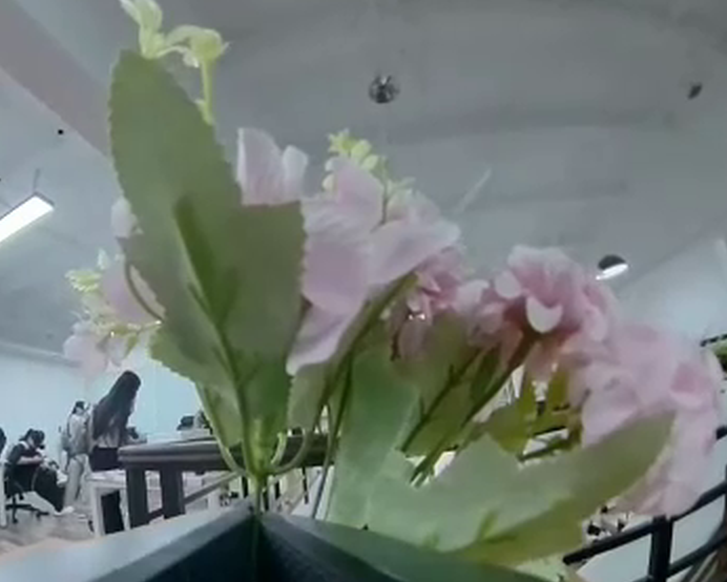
Q: distance between the spot at (261, 97) and the spot at (496, 148), in feet? Return JSON.
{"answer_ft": 8.2}

Could you estimate how far the spot at (234, 116) is from the camera, in feet? Return JSON.
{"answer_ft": 7.6}

What's the depth of the spot at (261, 97) in this frame, in feet? Return JSON.
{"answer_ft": 7.5}

I'd like to know the distance between the spot at (442, 82) and the spot at (234, 116). Measure in feet. Return JSON.
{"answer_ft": 5.7}

At what distance from the camera does the spot at (59, 87) appear, in feet? Return JSON.
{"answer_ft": 2.2}

Could you check which is nearer to the camera, the spot at (442, 82) or the spot at (26, 375)? Return JSON.
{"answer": "spot at (442, 82)"}

In this picture, how far from the camera is the spot at (496, 148), in feet? Return JSON.
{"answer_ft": 11.5}

